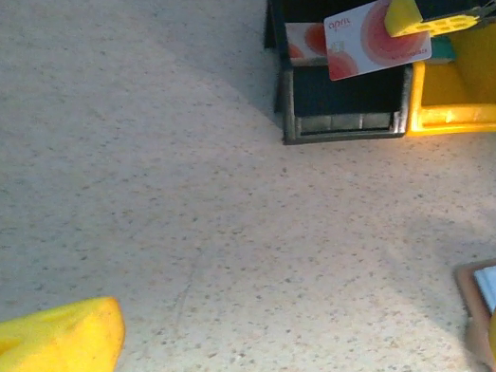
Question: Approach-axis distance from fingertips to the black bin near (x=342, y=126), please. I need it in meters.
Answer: 0.266m

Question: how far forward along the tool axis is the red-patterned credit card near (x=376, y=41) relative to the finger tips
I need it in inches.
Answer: 9.8in

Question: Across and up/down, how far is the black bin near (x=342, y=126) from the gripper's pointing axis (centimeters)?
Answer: right by 3.4cm; down by 3.6cm

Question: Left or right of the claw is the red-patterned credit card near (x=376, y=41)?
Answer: right

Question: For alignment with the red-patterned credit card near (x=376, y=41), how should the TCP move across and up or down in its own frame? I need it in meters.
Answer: right by 0.055m; up by 0.041m

